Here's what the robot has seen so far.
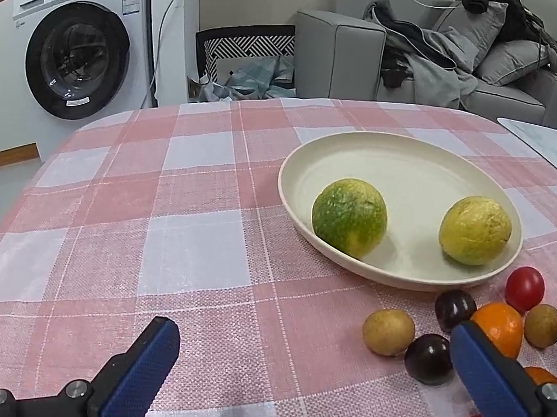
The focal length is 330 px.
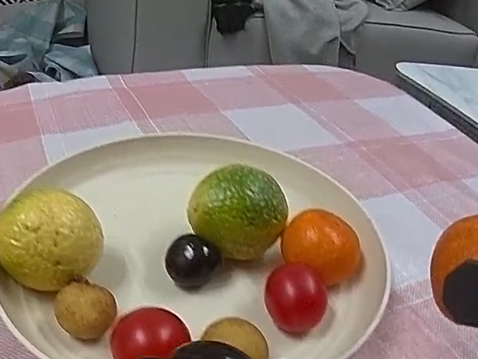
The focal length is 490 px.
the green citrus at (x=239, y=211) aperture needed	4.7 cm
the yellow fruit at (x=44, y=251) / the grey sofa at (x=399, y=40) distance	134.1 cm
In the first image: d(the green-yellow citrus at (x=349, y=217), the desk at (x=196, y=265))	10.0 cm
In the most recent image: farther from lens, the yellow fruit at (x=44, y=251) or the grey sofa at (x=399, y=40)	the grey sofa
